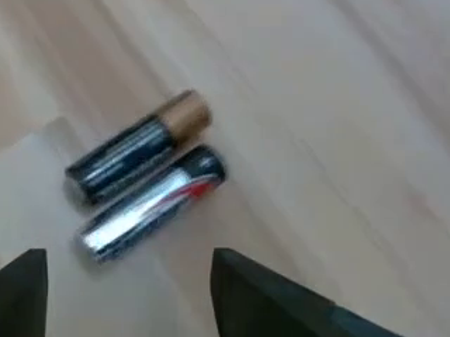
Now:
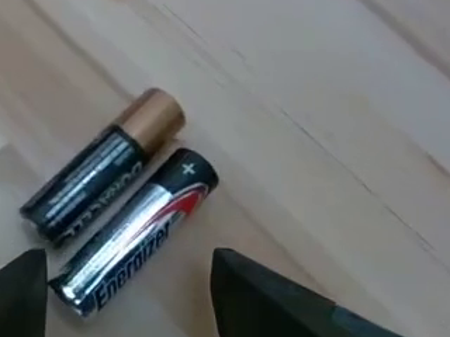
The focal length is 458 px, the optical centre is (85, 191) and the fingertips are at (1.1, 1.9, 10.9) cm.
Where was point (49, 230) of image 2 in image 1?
[89, 188]
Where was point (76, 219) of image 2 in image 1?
[112, 183]
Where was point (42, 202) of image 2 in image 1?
[86, 166]
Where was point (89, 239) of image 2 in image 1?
[115, 202]
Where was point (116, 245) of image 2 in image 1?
[135, 211]
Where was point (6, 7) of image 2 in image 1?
[77, 3]
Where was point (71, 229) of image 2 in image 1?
[104, 191]
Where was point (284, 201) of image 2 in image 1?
[279, 200]
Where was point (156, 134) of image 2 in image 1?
[186, 127]
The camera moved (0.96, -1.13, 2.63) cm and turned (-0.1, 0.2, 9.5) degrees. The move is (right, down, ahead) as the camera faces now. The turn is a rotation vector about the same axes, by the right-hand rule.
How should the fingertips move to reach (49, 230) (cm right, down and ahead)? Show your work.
Match in image 1: (89, 188)
Lens distortion: small
With the camera's turn undone = (89, 188) rotated by (0.1, -0.2, -9.5) degrees = (87, 187)
Shift in y = 187 - 230 = -43 px
Pixels from centre = 187 - 191 = -4 px
Depth = (focal length * move down - pixels from centre * move ahead) / shift = (458 * (-1.13) - (-4) * 2.63) / (-43) = (-517.54 - (-10.52)) / (-43) = -507.02 / (-43) = 11.8 cm
Right of the camera = (x - centre x) * depth / focal length = (49 - 85) * 11.8 / 458 = -0.9 cm
Down from the camera = (y - centre y) * depth / focal length = (230 - 191) * 11.8 / 458 = 1.0 cm
Offset = (right, down, depth) - fingertips = (-0.9, 1.0, 11.8) - (1.1, 1.9, 10.9) = (-2.0, -0.9, 0.9) cm
Between the fingers? maybe
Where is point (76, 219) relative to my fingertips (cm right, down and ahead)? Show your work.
Match in image 1: (112, 183)
Lens distortion: small
With the camera's turn undone = (112, 183) rotated by (0.1, -0.2, -9.5) degrees = (109, 178)
Shift in y = 178 - 219 = -41 px
Pixels from centre = 178 - 191 = -13 px
Depth = (focal length * move down - pixels from centre * move ahead) / shift = (458 * (-1.13) - (-13) * 2.63) / (-41) = (-517.54 - (-34.19)) / (-41) = -483.35 / (-41) = 11.8 cm
Right of the camera = (x - centre x) * depth / focal length = (76 - 85) * 11.8 / 458 = -0.2 cm
Down from the camera = (y - centre y) * depth / focal length = (219 - 191) * 11.8 / 458 = 0.7 cm
Offset = (right, down, depth) - fingertips = (-0.2, 0.7, 11.8) - (1.1, 1.9, 10.9) = (-1.3, -1.2, 0.9) cm
Between the fingers? maybe
